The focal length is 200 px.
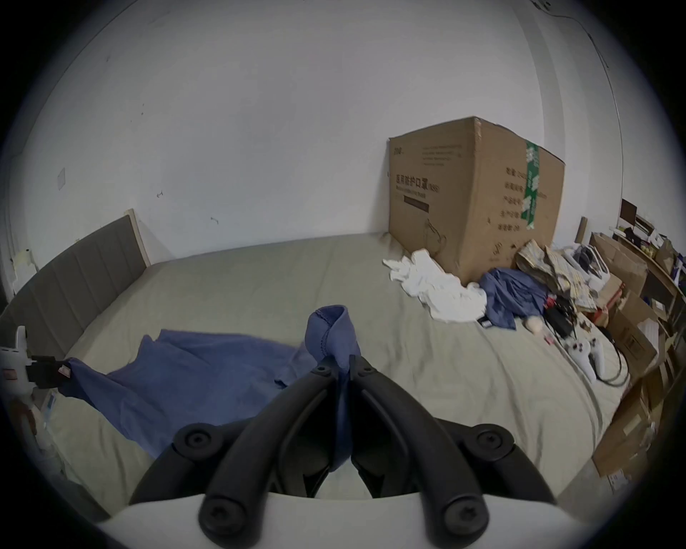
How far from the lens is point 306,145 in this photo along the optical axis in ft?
2.708

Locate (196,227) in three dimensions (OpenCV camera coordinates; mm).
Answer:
(-806, -265, 915)

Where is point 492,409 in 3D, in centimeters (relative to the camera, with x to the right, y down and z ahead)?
(26.1, 23.4, 23.8)

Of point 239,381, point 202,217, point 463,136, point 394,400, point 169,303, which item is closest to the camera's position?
point 394,400

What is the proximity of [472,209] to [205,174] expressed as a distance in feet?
3.736

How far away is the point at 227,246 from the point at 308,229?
18.19 inches

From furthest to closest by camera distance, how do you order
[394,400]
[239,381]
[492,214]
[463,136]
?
1. [492,214]
2. [463,136]
3. [239,381]
4. [394,400]

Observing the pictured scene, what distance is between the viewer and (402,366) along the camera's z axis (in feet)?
1.154

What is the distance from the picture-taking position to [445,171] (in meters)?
0.499

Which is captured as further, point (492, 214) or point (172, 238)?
point (172, 238)

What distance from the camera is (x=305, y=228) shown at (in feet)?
3.366

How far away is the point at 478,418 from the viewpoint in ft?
0.764

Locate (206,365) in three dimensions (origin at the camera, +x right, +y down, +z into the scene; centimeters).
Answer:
(-27.7, 18.3, 32.8)

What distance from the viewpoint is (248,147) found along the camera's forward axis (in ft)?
2.566

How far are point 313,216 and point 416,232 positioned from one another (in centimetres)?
51.6

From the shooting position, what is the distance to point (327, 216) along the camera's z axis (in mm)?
1012

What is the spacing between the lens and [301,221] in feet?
3.296

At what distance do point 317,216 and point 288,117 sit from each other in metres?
0.521

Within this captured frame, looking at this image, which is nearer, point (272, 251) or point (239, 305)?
point (239, 305)

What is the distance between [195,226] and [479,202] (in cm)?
126.3

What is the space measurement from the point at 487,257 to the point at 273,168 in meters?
0.954

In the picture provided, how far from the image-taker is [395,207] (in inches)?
37.03
